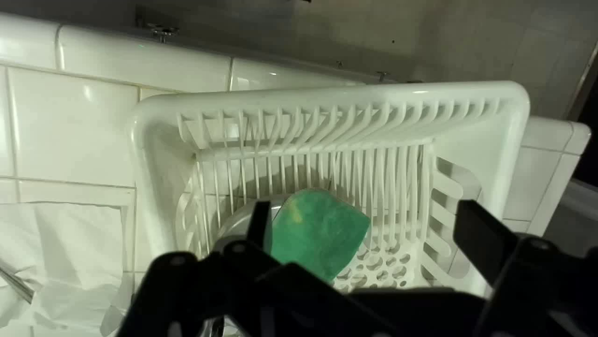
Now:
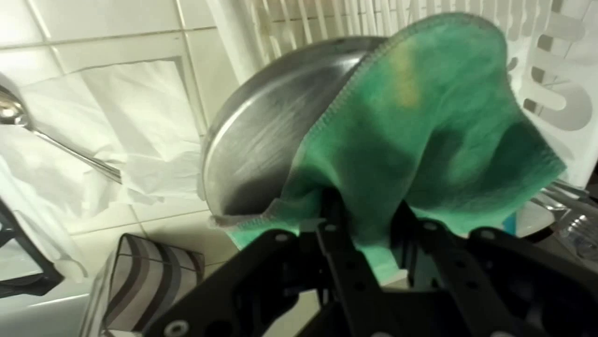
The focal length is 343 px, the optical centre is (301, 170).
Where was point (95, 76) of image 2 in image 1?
[46, 209]
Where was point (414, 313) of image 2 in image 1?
on the gripper
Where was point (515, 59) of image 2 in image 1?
[408, 255]
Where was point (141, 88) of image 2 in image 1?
[83, 224]
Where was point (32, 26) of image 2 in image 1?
[8, 164]
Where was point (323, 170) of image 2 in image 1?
out of view
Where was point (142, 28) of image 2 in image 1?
[101, 181]
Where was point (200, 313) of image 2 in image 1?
on the gripper
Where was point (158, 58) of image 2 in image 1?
[107, 204]
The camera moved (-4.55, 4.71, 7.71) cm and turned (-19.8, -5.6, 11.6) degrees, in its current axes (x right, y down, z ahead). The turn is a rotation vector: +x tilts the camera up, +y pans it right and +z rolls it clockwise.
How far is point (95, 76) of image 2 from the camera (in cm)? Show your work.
Same point in image 1: (46, 209)
Lens distortion: small
Without the rotation = (46, 209) rotated by (19.8, 5.6, -11.6) degrees = (96, 136)
Shift in y = 136 − 76 = 60 px
Pixels from centre = 136 − 170 = -34 px
Depth = (focal length × move down − pixels from centre × move ahead) ÷ shift = (343 × 4.71 − (-34) × 7.71) ÷ 60 = (1615.53 − (-262.14)) ÷ 60 = 1877.67 ÷ 60 = 31.3 cm
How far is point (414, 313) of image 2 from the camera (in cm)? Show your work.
Same point in image 1: it moves with the camera, so can't triangulate
Depth ≈ 8.8 cm
